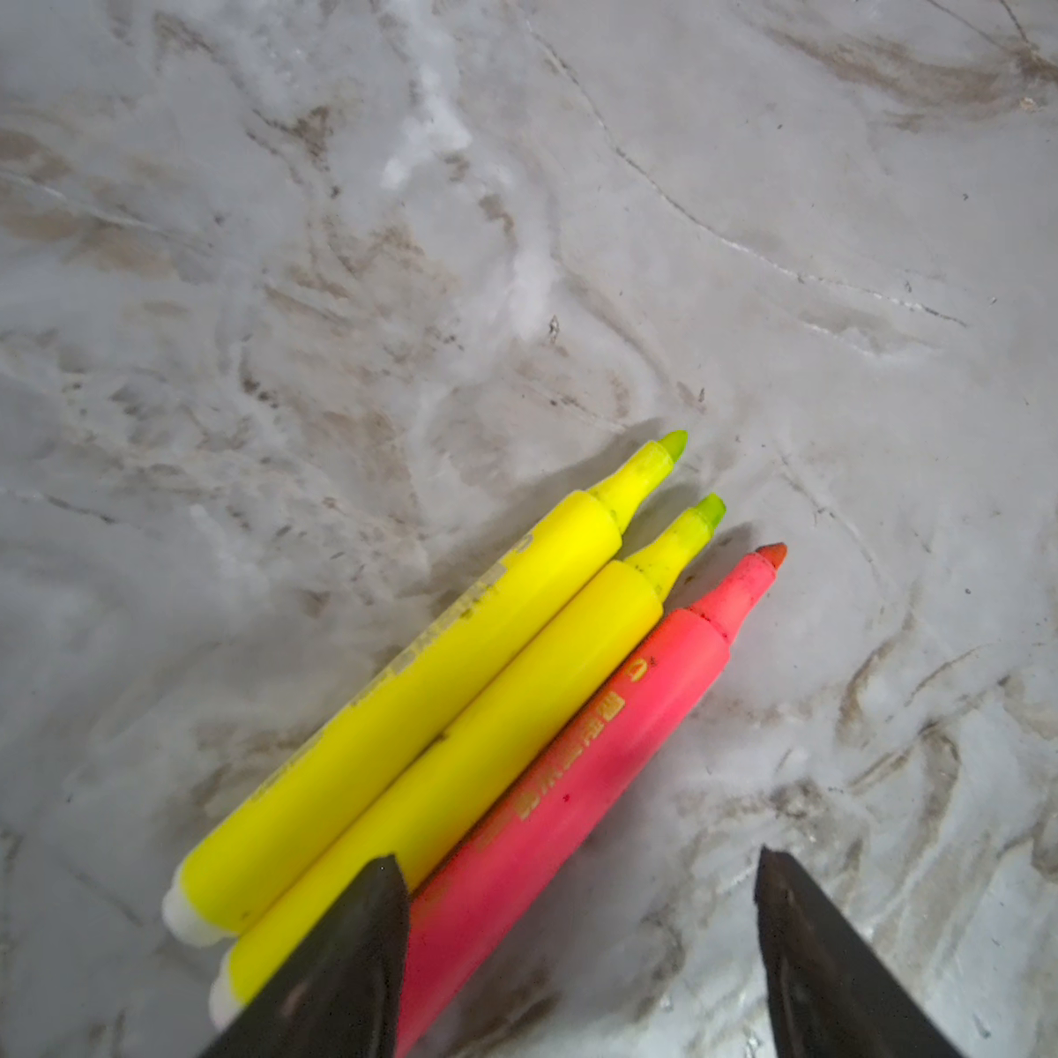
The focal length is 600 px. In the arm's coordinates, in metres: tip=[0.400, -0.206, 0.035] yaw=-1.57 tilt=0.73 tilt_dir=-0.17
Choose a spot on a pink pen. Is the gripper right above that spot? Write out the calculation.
Pink pen: pixel (493, 875)
Spot straight below the gripper: (570, 878)
Offset right in the picture ≈ -0.013 m
Offset up in the picture ≈ 0.002 m
Picture right, in the arm's axes = (cos(yaw), sin(yaw)) = (cos(-1.57), sin(-1.57)) = (0.001, -1.000)
Picture up, in the arm's axes = (-sin(yaw), cos(yaw)) = (1.000, 0.001)
Move = offset right × picture right + offset up × picture up = -0.013 × (0.001, -1.000) + 0.002 × (1.000, 0.001) = (0.002, 0.013) m
Goal = tip + move = (0.400, -0.206) + (0.002, 0.013) = (0.402, -0.193) m
Length of the move = √(0.002² + 0.013²) = 0.013 m
Lined up (within 0.02 m)? 0.013 < 0.02, so yes
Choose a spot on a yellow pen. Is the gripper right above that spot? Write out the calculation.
Yellow pen: pixel (334, 777)
Spot straight below the gripper: (570, 878)
Offset right in the picture ≈ -0.041 m
Offset up in the picture ≈ 0.017 m
Picture right, in the arm's axes = (cos(yaw), sin(yaw)) = (cos(-1.57), sin(-1.57)) = (0.001, -1.000)
Picture up, in the arm's axes = (-sin(yaw), cos(yaw)) = (1.000, 0.001)
Move = offset right × picture right + offset up × picture up = -0.041 × (0.001, -1.000) + 0.017 × (1.000, 0.001) = (0.017, 0.041) m
Goal = tip + move = (0.400, -0.206) + (0.017, 0.041) = (0.417, -0.165) m
Length of the move = √(0.017² + 0.041²) = 0.044 m
Lined up (within 0.02 m)? 0.044 ≥ 0.02, so no
